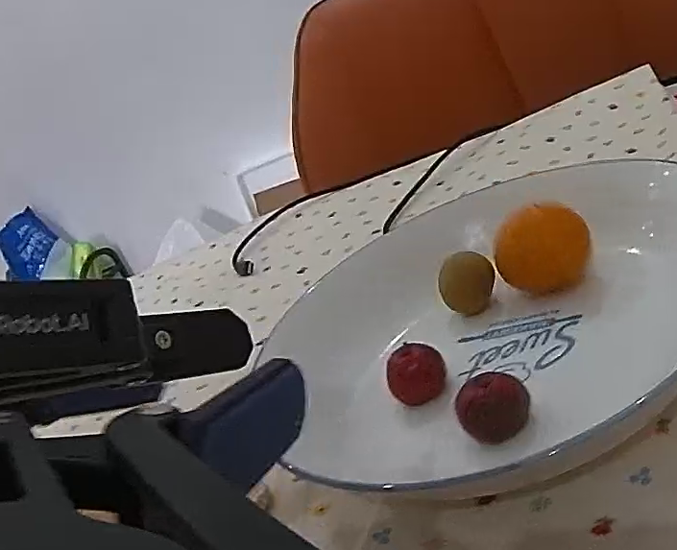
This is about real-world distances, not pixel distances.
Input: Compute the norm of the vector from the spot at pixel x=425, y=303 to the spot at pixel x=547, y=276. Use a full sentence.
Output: A string stretched from the spot at pixel x=425, y=303 to the spot at pixel x=547, y=276 would measure 6.5 centimeters.
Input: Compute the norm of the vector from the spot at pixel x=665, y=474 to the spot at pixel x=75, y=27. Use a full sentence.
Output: A string stretched from the spot at pixel x=665, y=474 to the spot at pixel x=75, y=27 would measure 201.5 centimeters.
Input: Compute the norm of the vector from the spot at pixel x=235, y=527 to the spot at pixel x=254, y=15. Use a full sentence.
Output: A string stretched from the spot at pixel x=235, y=527 to the spot at pixel x=254, y=15 would measure 184.3 centimeters.
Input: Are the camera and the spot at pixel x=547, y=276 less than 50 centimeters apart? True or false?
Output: true
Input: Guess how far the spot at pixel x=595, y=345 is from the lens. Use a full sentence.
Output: The camera depth at the spot at pixel x=595, y=345 is 26.5 centimeters.
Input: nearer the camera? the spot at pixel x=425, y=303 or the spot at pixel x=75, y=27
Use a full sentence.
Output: Of the spot at pixel x=425, y=303 and the spot at pixel x=75, y=27, the camera is closer to the spot at pixel x=425, y=303.
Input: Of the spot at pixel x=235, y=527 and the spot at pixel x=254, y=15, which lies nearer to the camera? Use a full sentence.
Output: Between the spot at pixel x=235, y=527 and the spot at pixel x=254, y=15, the one more in the foreground is the spot at pixel x=235, y=527.
